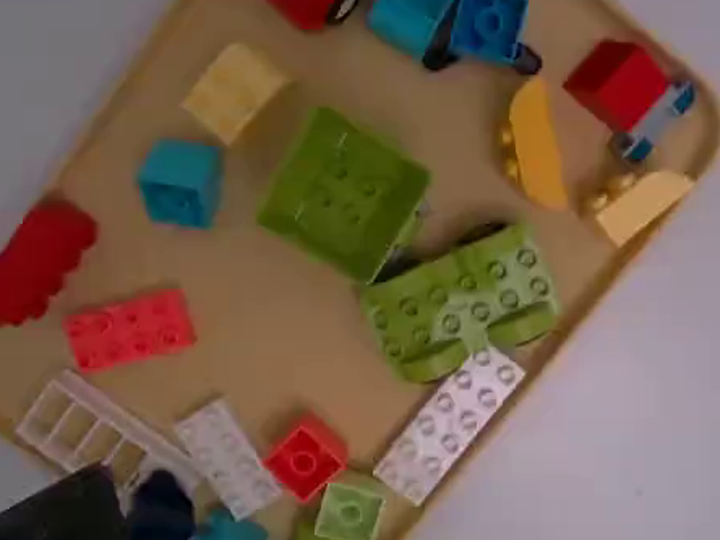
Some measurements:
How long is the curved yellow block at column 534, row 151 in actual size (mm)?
Looks like 57 mm.
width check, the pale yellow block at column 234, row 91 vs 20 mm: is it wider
Yes
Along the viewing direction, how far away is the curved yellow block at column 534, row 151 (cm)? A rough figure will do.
30 cm, roughly.
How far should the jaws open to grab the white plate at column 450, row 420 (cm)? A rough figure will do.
3 cm wide.
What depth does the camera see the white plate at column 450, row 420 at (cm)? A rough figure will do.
The depth is 34 cm.
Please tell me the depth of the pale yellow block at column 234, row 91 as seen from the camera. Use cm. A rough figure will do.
Somewhere near 31 cm.
